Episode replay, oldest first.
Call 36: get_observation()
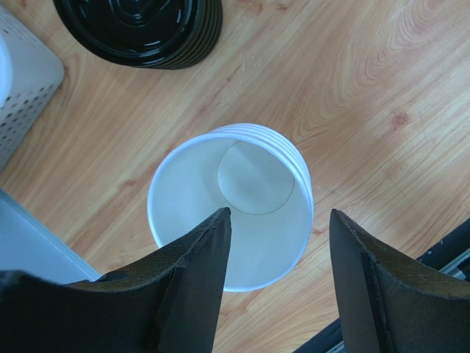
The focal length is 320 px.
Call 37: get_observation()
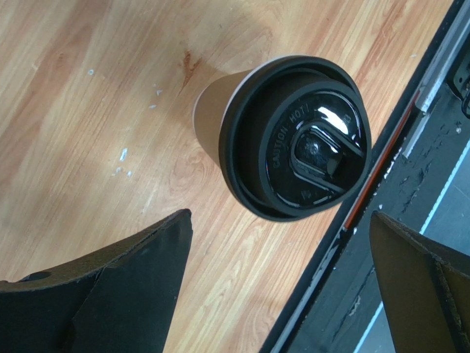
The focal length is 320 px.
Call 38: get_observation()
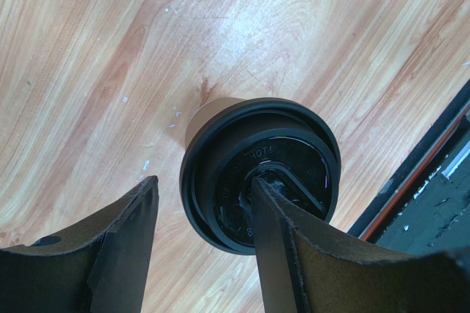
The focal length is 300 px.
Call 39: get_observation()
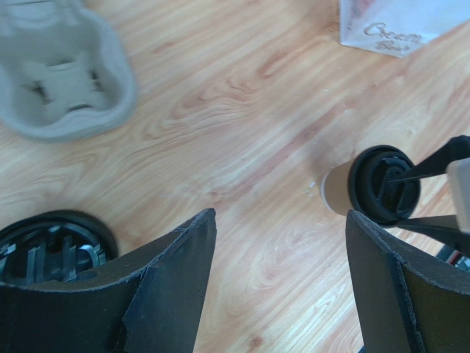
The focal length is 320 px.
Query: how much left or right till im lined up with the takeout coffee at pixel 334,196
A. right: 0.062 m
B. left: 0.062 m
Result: A.
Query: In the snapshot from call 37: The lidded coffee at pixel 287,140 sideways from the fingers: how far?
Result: Right: 0.003 m.
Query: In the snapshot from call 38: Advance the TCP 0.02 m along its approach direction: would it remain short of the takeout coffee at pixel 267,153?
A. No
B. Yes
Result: A.
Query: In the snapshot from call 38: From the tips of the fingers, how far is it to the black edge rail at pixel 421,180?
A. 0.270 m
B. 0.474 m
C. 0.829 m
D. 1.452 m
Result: A.
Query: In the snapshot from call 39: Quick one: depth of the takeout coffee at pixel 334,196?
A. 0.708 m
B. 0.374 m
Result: B.
